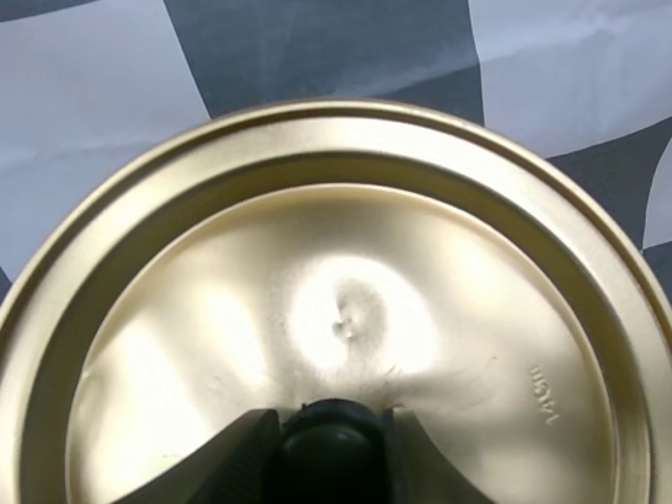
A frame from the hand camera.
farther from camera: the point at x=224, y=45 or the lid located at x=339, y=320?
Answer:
The point at x=224, y=45.
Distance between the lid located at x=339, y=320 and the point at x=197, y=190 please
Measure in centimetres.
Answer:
4.6 centimetres.
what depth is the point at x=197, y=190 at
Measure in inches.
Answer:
5.5 inches.
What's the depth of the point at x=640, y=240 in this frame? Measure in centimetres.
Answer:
49.0 centimetres.
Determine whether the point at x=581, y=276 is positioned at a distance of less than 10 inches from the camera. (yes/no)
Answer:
Yes.
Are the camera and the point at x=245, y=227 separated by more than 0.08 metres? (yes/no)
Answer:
Yes.
